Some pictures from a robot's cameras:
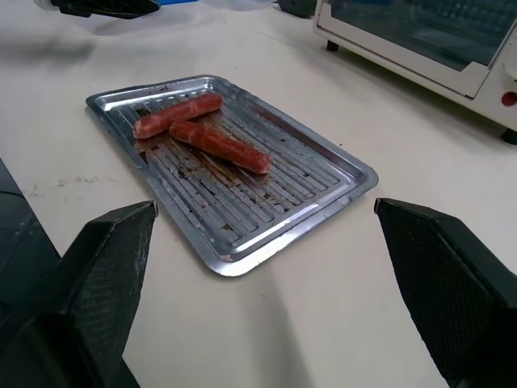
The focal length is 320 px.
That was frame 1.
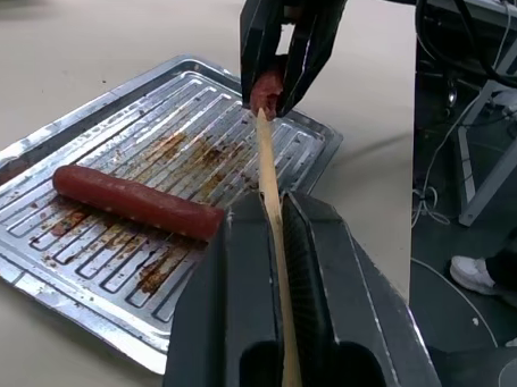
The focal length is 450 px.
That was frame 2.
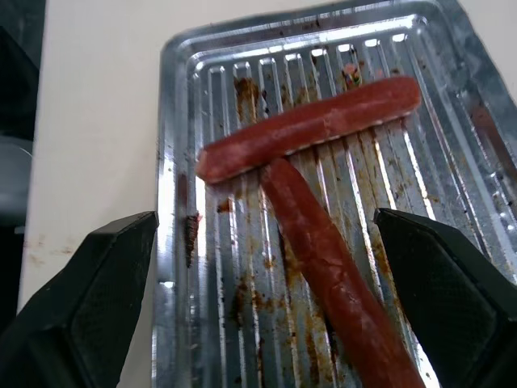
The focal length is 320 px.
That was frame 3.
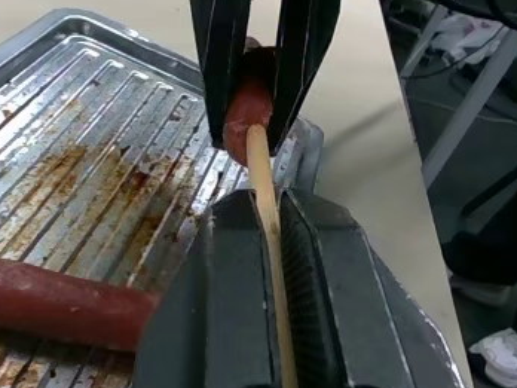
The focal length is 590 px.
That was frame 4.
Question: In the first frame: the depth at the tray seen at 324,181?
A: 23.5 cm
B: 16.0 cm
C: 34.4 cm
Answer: A

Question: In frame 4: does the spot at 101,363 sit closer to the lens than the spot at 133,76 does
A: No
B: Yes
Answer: B

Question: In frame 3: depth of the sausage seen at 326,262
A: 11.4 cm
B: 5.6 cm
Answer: A

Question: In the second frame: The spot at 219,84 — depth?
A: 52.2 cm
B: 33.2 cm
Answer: B

